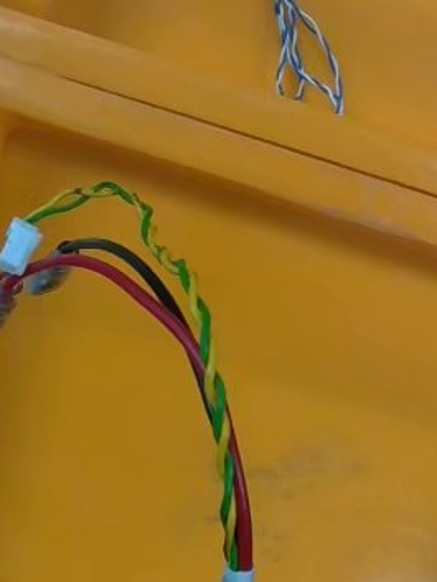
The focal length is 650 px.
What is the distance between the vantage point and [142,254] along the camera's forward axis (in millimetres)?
297

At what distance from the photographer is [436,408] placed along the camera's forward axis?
1.007ft

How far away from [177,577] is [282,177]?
215 mm

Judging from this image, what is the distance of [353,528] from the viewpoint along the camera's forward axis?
31.8 cm

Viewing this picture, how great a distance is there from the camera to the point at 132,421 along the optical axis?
0.31m

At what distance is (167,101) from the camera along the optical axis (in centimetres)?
22.4

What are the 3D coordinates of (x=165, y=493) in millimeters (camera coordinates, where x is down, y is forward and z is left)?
(101, 317, 26)

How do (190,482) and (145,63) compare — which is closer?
(145,63)

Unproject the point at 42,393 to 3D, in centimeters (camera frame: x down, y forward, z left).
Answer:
(4.9, 30.9, 8.4)

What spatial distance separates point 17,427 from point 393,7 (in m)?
0.25

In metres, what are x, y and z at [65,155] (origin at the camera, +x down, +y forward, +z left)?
(-0.058, 0.290, 0.066)

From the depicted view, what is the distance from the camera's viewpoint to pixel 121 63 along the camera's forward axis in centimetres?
22.2

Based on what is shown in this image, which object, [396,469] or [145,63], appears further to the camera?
[396,469]

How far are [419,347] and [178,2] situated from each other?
0.602ft

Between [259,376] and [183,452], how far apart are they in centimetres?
5.3

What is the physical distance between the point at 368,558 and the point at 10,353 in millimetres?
205

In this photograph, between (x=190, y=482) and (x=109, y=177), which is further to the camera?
(x=190, y=482)

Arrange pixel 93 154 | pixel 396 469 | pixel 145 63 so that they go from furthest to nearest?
1. pixel 396 469
2. pixel 93 154
3. pixel 145 63

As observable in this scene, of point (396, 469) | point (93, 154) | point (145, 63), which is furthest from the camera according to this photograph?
point (396, 469)

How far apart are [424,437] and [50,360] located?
7.22 inches

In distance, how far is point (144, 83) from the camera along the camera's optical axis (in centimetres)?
22.3

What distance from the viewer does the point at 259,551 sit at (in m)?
0.32

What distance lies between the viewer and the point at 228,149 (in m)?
0.23
